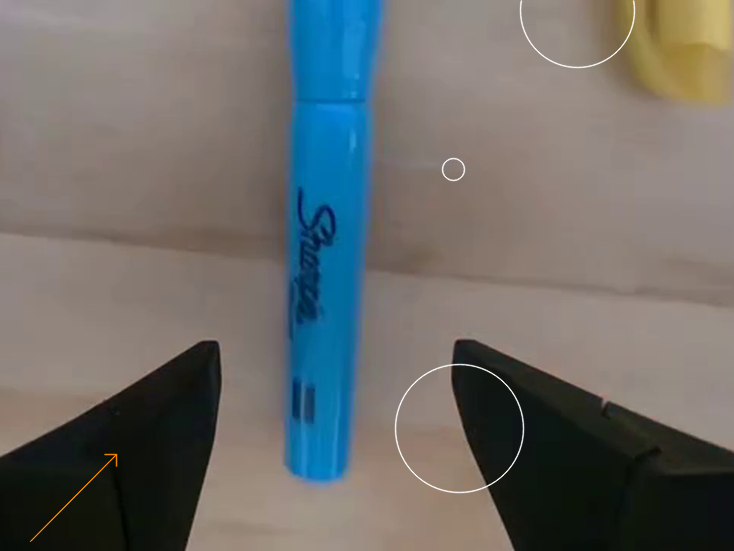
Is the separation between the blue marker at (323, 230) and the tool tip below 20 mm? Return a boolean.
false
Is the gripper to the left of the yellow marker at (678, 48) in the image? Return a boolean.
true
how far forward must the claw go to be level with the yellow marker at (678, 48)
8 mm
